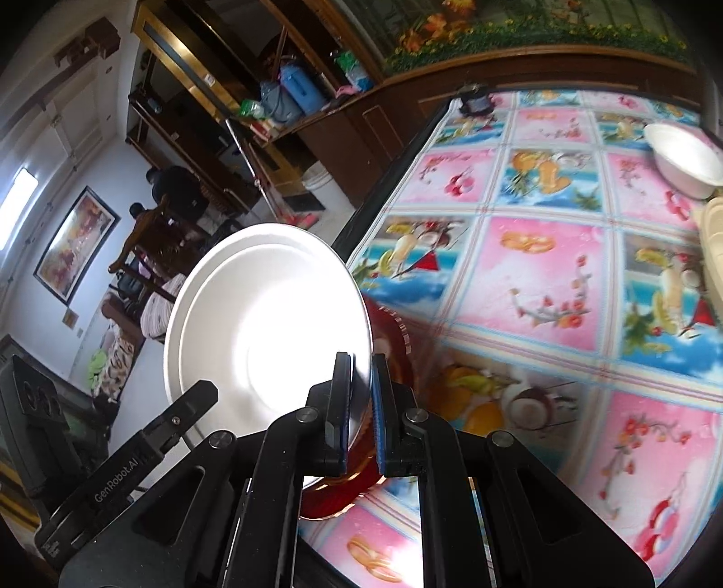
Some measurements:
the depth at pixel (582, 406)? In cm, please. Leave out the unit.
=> 12.8
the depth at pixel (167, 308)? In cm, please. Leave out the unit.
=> 121.6
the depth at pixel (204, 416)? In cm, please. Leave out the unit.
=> 15.3
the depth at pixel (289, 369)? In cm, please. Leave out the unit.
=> 16.4
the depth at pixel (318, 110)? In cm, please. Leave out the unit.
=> 129.8
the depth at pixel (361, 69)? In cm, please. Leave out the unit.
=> 102.2
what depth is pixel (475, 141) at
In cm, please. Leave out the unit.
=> 35.4
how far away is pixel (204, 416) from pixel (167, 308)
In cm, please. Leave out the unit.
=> 138.9
